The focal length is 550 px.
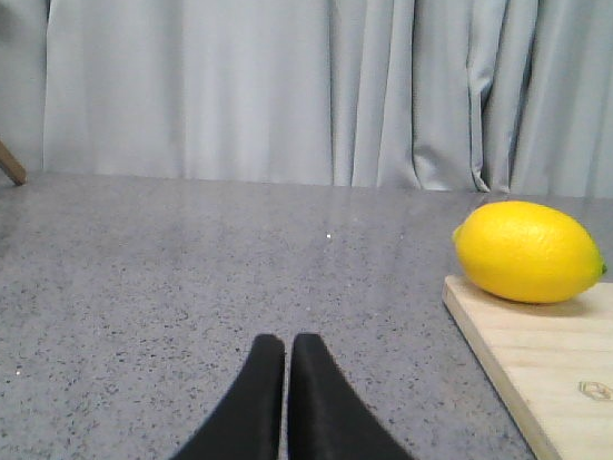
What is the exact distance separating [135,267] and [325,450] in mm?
386

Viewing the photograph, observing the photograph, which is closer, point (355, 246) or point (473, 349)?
point (473, 349)

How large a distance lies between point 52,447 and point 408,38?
57.4 cm

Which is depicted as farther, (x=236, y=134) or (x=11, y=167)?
(x=236, y=134)

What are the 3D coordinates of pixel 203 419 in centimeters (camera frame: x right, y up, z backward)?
(-5.0, -9.2, -26.8)

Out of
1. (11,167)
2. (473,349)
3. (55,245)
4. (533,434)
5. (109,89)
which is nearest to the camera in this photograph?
(533,434)

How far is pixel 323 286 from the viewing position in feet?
1.380

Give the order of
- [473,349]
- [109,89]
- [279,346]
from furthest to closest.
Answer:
1. [109,89]
2. [473,349]
3. [279,346]

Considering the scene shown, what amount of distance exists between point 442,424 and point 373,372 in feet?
0.165

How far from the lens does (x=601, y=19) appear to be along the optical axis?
2.296 feet

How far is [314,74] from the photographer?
68.1 cm

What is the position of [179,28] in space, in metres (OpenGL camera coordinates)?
(-0.156, 0.247, -0.666)

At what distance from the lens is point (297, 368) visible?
0.097 meters

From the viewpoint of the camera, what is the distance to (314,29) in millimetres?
665

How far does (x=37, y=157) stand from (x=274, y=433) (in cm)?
71.5

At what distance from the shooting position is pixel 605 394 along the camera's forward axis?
27.8cm

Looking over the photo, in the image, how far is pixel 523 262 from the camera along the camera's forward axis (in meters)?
0.342

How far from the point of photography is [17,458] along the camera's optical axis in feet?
0.778

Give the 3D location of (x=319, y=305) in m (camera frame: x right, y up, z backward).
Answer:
(0.009, -0.054, -0.390)

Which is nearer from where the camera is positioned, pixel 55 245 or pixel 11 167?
pixel 55 245

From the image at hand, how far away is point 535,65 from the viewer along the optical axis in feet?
2.236

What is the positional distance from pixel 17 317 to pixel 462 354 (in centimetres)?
28.0

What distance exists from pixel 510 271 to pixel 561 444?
4.93 inches
